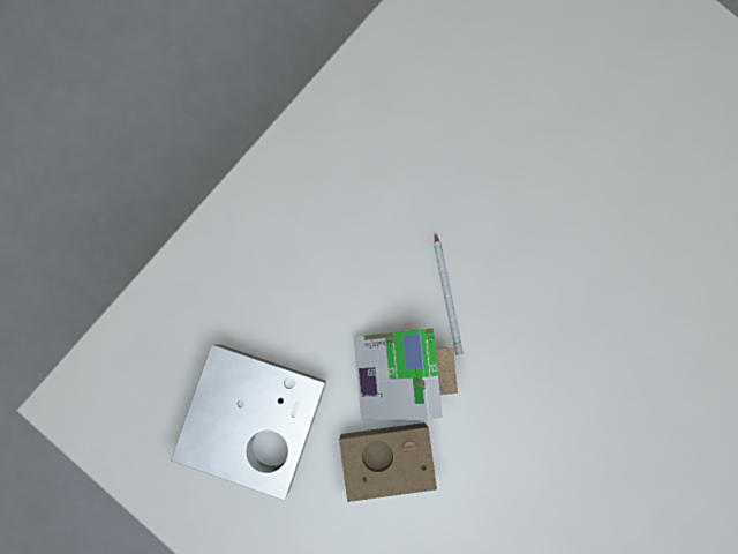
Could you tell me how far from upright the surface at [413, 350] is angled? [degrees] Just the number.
41
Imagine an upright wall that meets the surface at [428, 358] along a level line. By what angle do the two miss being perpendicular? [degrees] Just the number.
39
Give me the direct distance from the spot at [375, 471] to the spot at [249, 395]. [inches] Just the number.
6.2
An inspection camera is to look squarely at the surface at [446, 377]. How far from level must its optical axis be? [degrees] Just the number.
90
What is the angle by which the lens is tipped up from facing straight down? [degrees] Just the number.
5
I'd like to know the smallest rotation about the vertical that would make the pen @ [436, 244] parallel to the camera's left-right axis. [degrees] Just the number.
79
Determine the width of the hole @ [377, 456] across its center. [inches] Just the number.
1.3
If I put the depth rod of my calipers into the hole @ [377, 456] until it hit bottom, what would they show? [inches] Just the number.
0.9
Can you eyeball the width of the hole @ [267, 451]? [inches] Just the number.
1.8
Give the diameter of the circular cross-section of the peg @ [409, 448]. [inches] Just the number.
0.5
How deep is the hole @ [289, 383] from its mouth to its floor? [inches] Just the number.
0.5
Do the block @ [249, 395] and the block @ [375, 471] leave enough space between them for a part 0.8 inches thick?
yes
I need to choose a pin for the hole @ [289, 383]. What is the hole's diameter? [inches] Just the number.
0.5
